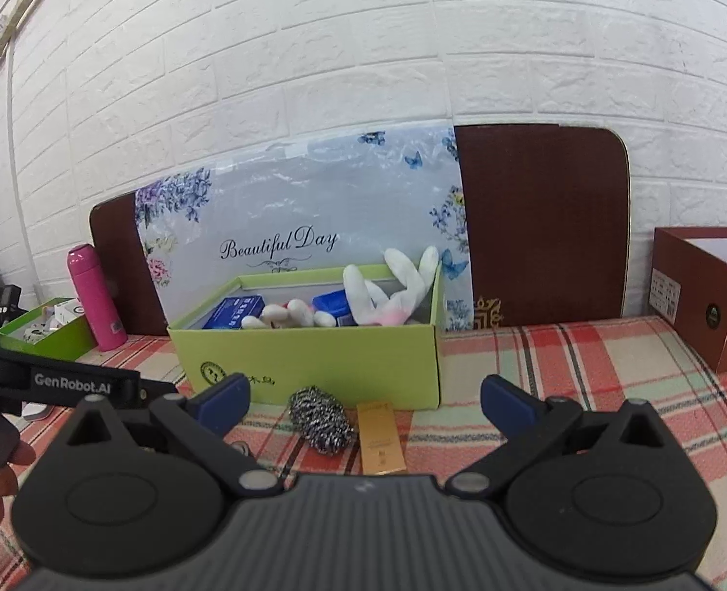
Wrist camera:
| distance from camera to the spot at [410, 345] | 284 mm. |
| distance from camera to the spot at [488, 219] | 390 mm. |
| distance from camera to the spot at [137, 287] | 547 mm. |
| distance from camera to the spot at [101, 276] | 525 mm. |
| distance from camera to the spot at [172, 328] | 353 mm. |
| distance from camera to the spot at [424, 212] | 400 mm. |
